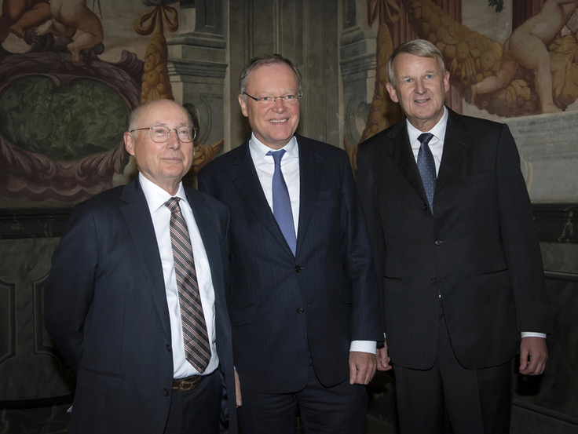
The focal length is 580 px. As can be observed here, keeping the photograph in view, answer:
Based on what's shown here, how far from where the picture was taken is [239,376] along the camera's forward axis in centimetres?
251

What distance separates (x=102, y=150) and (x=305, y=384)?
3.11 metres

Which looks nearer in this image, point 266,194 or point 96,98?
point 266,194

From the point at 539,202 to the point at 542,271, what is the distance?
140 cm

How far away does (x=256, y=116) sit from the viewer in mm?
2586

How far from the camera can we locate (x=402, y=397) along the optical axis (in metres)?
2.66

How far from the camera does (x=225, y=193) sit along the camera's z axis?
8.61 feet

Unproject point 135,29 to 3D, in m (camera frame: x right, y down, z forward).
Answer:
(-1.29, -1.58, 4.87)

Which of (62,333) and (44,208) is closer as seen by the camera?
(62,333)

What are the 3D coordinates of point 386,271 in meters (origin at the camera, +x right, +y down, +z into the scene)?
(0.46, 0.25, 2.69)

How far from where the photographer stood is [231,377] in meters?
2.32

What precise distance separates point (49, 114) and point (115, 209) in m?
2.77

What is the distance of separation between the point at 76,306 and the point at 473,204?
1689 mm

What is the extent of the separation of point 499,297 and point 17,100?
12.3 feet

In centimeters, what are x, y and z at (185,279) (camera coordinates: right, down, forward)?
(-39, 24, 219)

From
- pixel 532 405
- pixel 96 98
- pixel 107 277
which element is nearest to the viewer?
pixel 107 277

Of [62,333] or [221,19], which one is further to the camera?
[221,19]

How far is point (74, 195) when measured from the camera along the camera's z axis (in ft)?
15.4

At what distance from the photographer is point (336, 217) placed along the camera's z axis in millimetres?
2564

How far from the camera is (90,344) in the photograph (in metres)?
2.11

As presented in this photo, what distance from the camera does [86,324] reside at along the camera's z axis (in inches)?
85.4

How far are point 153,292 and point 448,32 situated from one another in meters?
3.20

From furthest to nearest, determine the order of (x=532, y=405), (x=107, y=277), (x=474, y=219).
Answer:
(x=532, y=405) → (x=474, y=219) → (x=107, y=277)
